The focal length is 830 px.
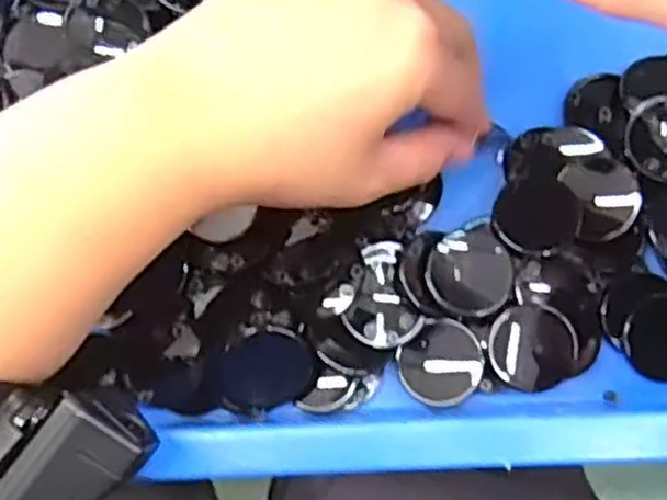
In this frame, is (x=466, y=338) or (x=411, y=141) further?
(x=466, y=338)

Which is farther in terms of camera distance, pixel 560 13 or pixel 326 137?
pixel 560 13

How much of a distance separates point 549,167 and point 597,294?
6.1 cm

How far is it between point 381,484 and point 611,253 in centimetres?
21.0

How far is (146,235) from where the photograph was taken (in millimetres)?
270

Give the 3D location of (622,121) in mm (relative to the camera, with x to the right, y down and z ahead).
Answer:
(131, -59, 372)

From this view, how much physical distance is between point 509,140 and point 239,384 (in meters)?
0.16

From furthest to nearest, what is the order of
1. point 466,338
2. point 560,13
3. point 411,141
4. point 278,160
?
point 560,13, point 466,338, point 411,141, point 278,160

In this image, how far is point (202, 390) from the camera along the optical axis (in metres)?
0.36

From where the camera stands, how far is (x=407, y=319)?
1.192 ft

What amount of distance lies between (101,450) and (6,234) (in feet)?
0.24

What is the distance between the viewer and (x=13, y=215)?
255mm

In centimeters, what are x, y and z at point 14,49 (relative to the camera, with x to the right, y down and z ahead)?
(-14.4, -9.1, 38.4)

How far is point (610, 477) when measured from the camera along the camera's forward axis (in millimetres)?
1063

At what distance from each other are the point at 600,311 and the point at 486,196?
0.07m

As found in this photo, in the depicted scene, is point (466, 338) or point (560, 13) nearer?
point (466, 338)

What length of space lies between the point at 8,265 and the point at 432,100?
0.506ft

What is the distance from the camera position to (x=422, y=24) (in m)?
0.28

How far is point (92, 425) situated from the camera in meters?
0.26

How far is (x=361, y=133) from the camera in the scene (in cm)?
28.4

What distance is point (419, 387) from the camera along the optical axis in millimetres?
357

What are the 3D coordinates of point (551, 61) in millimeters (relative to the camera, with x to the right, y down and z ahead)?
(103, -89, 388)

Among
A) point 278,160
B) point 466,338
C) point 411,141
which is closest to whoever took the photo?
point 278,160
